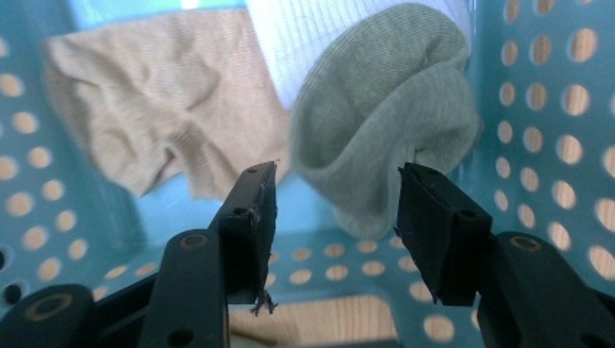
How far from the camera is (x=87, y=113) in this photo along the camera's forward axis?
139 millimetres

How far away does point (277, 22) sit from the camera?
4.68 inches

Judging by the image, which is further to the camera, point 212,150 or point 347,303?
point 347,303

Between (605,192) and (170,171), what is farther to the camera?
(170,171)

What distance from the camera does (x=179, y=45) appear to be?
0.13 m

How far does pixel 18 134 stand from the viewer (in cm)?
12.5

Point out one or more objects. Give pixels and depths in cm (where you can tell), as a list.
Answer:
- ribbed white sock [319,35]: 11.9 cm
- grey-green knitted sock [377,122]

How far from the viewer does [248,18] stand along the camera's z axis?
0.426 ft

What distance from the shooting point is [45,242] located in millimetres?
132

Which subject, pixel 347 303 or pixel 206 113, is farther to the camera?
pixel 347 303

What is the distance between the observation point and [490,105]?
0.14m

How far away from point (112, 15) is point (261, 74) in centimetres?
6.8

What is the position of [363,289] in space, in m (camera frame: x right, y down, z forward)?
(0.022, 0.046, 0.124)

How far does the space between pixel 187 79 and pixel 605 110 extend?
145 millimetres

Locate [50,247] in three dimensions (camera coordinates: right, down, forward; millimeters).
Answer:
(-110, 31, 134)

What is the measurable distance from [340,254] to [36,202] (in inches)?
5.13

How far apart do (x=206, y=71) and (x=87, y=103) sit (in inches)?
2.17

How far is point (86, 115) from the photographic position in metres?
0.14
